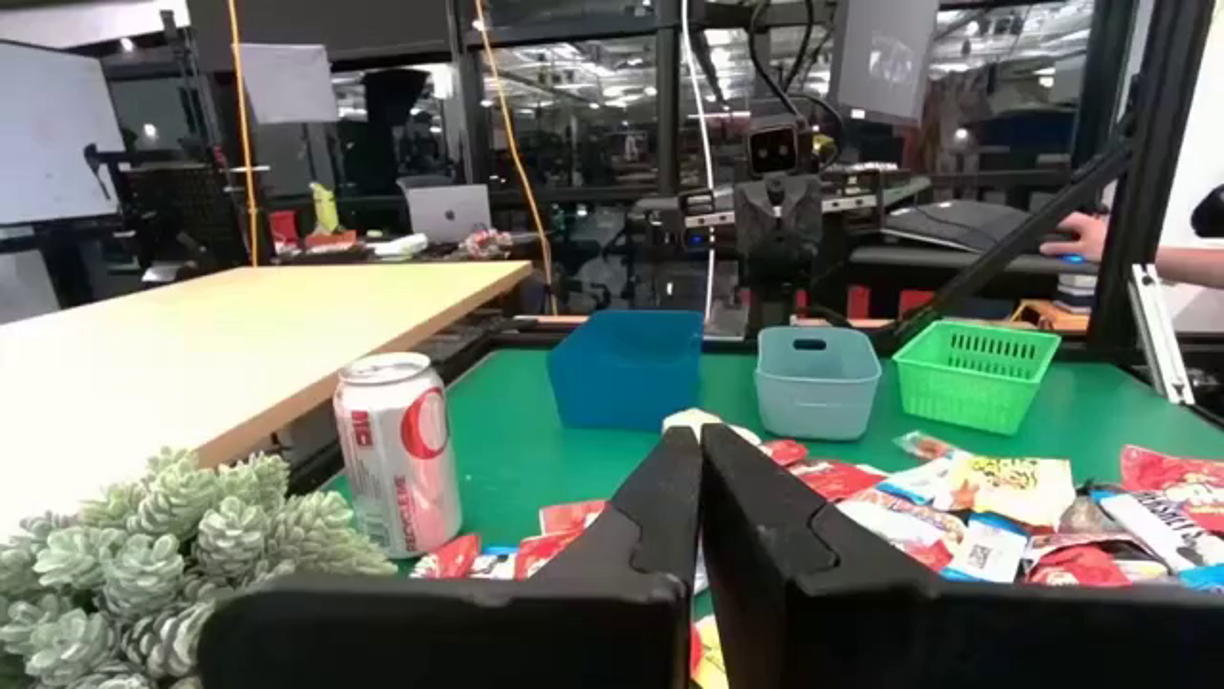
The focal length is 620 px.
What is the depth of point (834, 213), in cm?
57.7
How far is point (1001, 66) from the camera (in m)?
3.013
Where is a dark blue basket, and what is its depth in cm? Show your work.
Location: (622, 364)
Edges: (549, 368), (696, 372)
Apparent span = √((696 - 549)² + (372 - 368)²) = 147 px
Real span ≈ 13.5 cm
Distance = focal length × real span / apparent span = 620 × 13.5 / 147 = 56.9 cm
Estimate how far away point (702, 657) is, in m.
0.299
